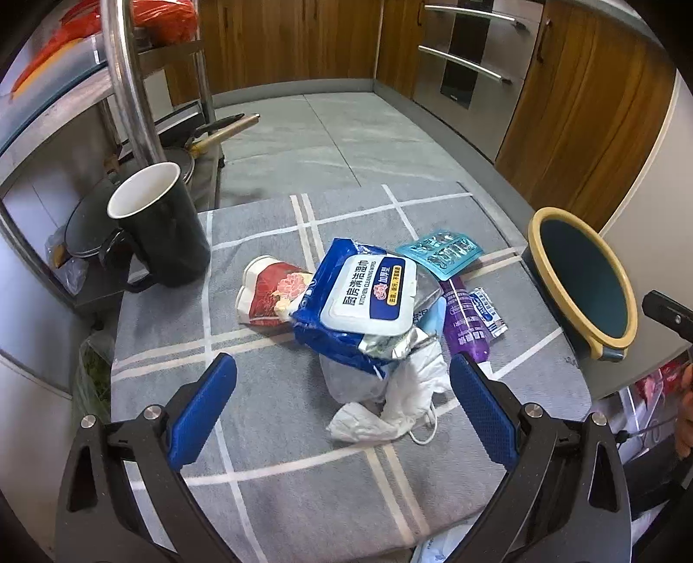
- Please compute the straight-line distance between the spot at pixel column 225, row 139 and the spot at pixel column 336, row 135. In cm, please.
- about 55.7 centimeters
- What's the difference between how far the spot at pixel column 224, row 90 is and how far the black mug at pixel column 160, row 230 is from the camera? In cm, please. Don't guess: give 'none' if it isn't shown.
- about 90.6 centimeters
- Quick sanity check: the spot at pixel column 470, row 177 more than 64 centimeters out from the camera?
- yes
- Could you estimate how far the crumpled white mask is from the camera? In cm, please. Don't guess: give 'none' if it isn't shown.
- about 18.7 centimeters
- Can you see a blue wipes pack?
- yes
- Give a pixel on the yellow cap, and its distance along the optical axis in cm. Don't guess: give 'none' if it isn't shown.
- none
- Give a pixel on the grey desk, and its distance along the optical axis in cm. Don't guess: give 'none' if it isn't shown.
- column 269, row 433, 18.6 centimeters
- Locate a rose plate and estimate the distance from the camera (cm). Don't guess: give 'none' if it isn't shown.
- none
